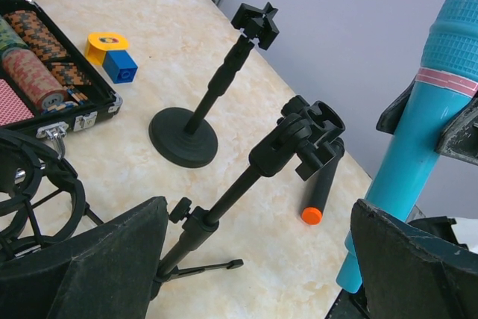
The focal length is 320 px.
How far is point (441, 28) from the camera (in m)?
0.189
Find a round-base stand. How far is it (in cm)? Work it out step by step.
Pixel: (190, 149)
Endpoints: (153, 118), (213, 158)
Apparent size = sqrt((213 - 153)^2 + (158 - 118)^2) = 72 px
Physical size: about 10.6 cm
Distance = focal length * physical size / apparent size = 320 * 10.6 / 72 = 47.1 cm
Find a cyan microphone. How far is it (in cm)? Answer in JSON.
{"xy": [475, 26], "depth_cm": 17.8}
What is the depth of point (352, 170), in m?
0.743
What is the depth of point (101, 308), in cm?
8.9
